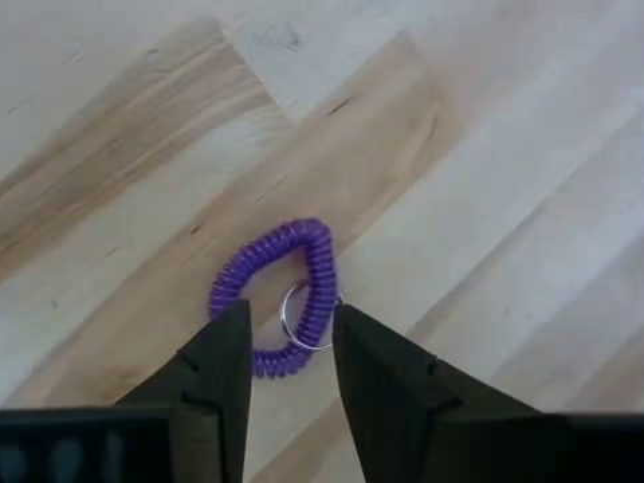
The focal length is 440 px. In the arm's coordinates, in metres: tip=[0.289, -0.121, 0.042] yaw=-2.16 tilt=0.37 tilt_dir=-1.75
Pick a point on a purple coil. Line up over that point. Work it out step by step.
Purple coil: pixel (301, 234)
Where the gripper would land: (254, 284)
Offset right in the picture ≈ 0.013 m
Offset up in the picture ≈ 0.017 m
Picture right, in the arm's axes = (cos(yaw), sin(yaw)) = (cos(-2.16), sin(-2.16)) = (-0.556, -0.831)
Picture up, in the arm's axes = (-sin(yaw), cos(yaw)) = (0.831, -0.556)
Move = offset right × picture right + offset up × picture up = 0.013 × (-0.556, -0.831) + 0.017 × (0.831, -0.556) = (0.007, -0.020) m
Target = tip + move = (0.289, -0.121) + (0.007, -0.020) = (0.296, -0.141) m
Length of the move = √(0.007² + (-0.020)²) = 0.021 m
Lined up before moving (within 0.02 m)? 0.021 ≥ 0.02, so no
